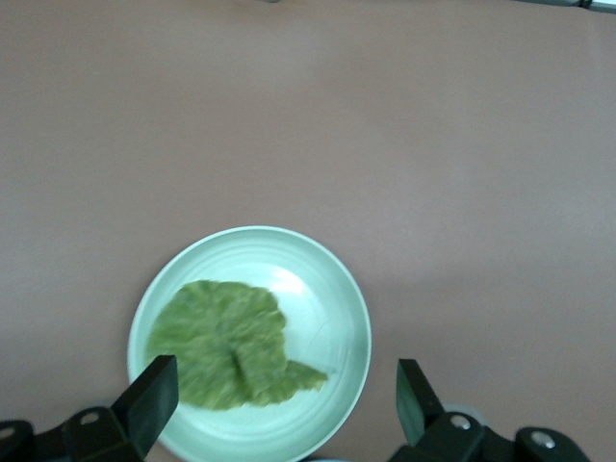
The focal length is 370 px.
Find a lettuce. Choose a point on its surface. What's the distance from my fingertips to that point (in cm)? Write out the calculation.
Where the fingertips would meet: pixel (287, 376), depth ≈ 16.4 cm
Lettuce: pixel (227, 346), depth ≈ 30.7 cm
Ahead = object depth − fingertip depth = 30.7 − 16.4 = 14.3 cm
Right of the fingertips ≈ -5.8 cm
Down from the fingertips ≈ 3.0 cm
Total distance = √(ahead² + right² + down²) = √(14.3² + (-5.8)² + 3.0²) = 15.7 cm
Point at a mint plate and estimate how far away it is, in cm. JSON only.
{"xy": [336, 289], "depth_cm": 33.3}
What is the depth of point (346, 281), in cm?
33.0
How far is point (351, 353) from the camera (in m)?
0.325
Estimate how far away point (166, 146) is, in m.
0.336
